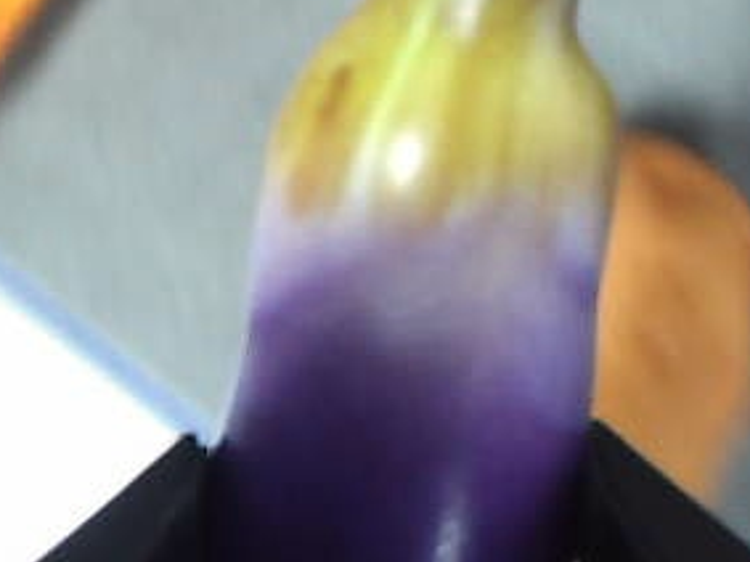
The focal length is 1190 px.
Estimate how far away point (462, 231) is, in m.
0.101
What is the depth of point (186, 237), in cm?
29.9
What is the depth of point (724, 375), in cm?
22.9
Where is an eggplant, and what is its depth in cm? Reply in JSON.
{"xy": [393, 491], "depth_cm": 9.8}
